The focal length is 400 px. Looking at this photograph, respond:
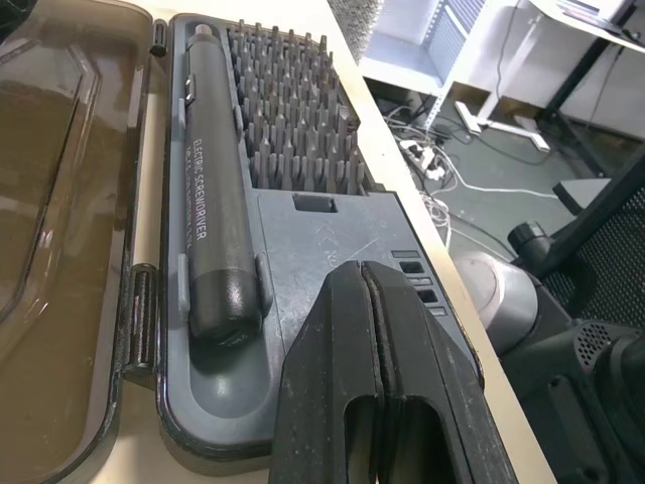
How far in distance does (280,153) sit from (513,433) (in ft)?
0.39

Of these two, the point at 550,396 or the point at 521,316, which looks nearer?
the point at 550,396

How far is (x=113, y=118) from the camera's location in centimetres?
15.2

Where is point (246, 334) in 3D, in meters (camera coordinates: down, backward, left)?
(0.021, -0.092, 0.018)

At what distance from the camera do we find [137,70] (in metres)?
0.18

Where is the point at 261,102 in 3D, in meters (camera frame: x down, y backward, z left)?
(-0.057, -0.160, 0.024)

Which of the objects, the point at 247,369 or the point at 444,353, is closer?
the point at 444,353

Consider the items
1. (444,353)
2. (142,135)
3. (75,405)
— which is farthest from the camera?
(142,135)

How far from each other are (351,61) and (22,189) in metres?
0.21

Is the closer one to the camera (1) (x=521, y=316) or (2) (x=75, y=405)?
(2) (x=75, y=405)

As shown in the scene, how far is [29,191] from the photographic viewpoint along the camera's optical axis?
118 mm

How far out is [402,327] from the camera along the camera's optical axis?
68mm

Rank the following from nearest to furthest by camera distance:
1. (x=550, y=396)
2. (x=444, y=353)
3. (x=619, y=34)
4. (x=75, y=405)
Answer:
(x=444, y=353) < (x=75, y=405) < (x=550, y=396) < (x=619, y=34)

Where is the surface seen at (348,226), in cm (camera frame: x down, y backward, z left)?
(-0.6, -13.1, -0.8)

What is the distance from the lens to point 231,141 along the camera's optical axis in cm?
13.3

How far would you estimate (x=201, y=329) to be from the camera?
0.292 ft

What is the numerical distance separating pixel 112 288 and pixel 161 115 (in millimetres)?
83

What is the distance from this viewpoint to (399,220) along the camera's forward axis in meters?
0.14

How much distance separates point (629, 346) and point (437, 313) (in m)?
0.19

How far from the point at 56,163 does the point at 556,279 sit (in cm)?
51.8

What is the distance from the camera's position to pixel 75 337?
0.317 ft

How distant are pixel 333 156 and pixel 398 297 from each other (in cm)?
8.7

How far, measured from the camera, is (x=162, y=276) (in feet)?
0.33
